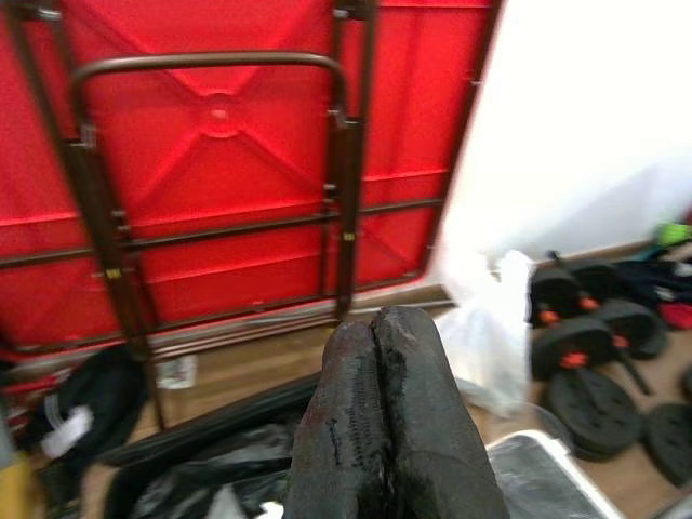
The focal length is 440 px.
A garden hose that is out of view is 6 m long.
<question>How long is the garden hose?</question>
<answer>The garden hose is 6 m long.</answer>
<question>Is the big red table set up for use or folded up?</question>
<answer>It is folded up and standing on its side against the wall.</answer>
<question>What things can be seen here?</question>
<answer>red folding table, white plastic bag, dumbbells, black bag, clothes, dark gripper fingers</answer>
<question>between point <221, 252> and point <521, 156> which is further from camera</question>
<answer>point <521, 156></answer>
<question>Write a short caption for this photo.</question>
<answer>Gripper facing a red folding table in a cluttered room</answer>
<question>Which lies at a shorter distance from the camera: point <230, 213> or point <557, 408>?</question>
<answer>point <230, 213></answer>
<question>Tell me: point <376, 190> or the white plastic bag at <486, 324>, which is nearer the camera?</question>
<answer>point <376, 190></answer>
